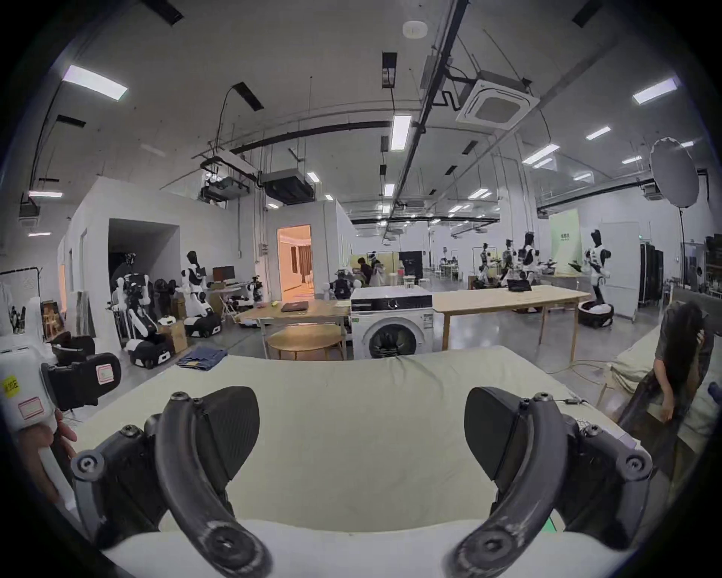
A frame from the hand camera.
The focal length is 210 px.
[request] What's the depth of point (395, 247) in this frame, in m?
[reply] 7.931
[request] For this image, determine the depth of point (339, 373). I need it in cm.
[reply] 97.9
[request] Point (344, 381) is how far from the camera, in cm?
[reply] 89.5
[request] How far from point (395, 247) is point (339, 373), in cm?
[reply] 737.1
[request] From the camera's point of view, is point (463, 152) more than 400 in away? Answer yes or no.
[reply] no
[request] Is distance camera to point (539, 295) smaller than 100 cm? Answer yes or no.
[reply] no
